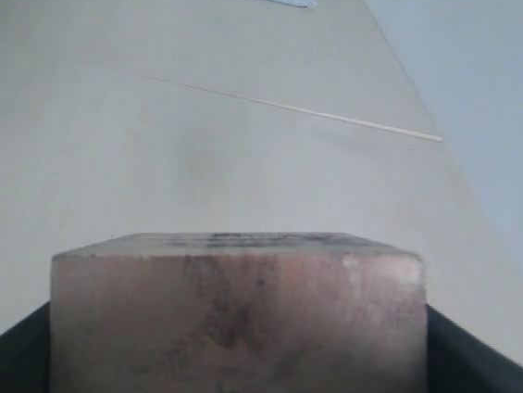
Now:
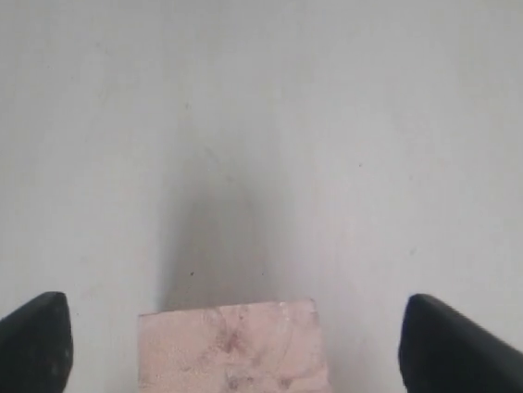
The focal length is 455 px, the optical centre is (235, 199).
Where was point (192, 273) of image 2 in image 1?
out of view
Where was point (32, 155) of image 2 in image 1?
hidden
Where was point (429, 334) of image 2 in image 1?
on the gripper
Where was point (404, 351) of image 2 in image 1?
on the gripper
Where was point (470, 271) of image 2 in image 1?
out of view
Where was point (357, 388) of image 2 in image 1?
out of view
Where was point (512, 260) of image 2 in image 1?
out of view
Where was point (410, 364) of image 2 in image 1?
on the gripper
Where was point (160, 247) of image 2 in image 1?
out of view
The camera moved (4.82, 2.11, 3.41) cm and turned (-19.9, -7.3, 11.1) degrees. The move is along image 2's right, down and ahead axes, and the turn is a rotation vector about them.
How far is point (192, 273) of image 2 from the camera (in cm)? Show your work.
In image 1: out of view, so can't triangulate
Estimated depth ≈ 28.7 cm
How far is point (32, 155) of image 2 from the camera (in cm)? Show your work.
In image 1: hidden, so can't triangulate
Estimated depth ≈ 31.1 cm
